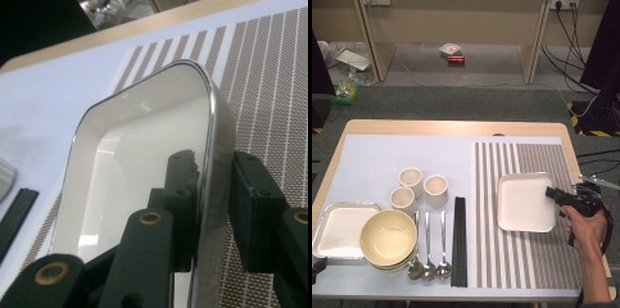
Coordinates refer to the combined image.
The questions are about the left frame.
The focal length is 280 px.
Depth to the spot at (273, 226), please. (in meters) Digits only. 0.070
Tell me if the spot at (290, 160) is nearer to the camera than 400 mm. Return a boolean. true
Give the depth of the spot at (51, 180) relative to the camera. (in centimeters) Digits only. 29.4
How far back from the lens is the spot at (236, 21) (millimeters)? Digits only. 294
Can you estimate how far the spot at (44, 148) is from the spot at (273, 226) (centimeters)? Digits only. 31.2
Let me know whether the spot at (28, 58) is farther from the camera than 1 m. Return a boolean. false
